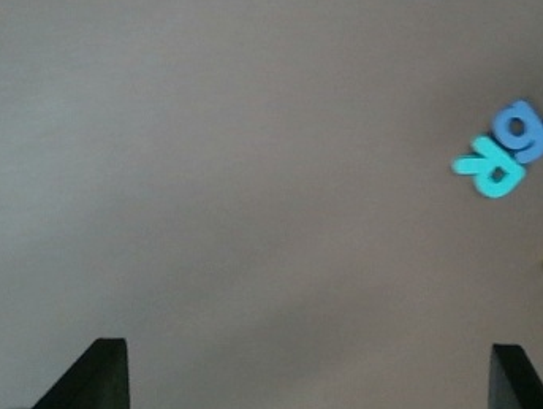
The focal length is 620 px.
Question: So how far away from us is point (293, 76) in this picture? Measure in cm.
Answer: 33.9 centimetres.

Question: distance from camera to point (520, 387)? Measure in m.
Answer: 0.126 metres.

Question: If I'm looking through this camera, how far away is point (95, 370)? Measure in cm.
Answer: 14.7 centimetres.

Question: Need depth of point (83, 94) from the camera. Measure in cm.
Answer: 36.2 centimetres.

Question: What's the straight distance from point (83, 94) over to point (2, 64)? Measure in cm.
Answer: 4.9 centimetres.

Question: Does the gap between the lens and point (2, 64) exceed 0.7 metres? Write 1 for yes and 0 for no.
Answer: 0

